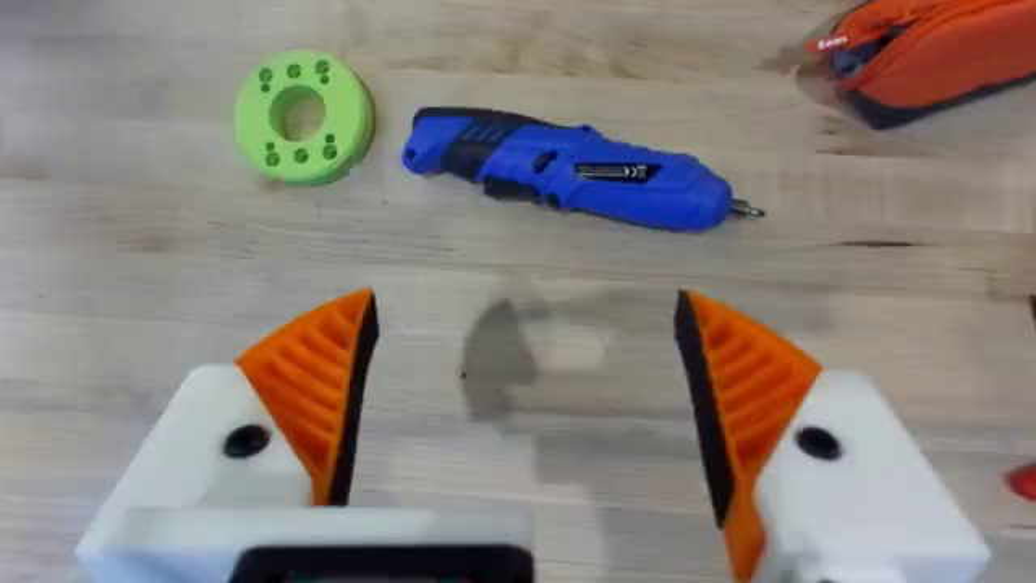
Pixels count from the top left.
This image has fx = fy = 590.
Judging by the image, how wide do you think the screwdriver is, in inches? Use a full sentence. The estimated width of the screwdriver is 2.0 inches.
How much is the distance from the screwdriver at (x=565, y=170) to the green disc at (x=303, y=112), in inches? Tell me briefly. Straight-line distance, the screwdriver to the green disc: 7.5 inches.
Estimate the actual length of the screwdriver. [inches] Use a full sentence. The estimated length of the screwdriver is 8.0 inches.
